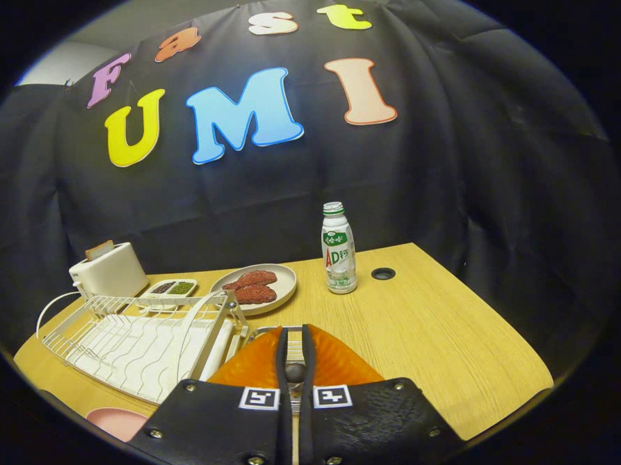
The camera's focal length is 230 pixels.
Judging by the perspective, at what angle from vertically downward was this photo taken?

74 degrees

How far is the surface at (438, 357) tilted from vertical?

90 degrees

